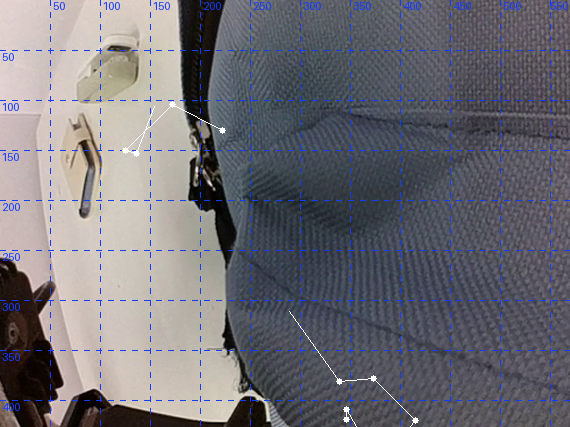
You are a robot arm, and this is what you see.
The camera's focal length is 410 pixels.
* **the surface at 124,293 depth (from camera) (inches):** 14.8
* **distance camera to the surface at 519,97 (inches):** 2.5
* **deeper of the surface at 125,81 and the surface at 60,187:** surface at 60,187
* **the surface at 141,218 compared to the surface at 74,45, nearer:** surface at 141,218
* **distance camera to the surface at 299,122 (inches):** 3.6
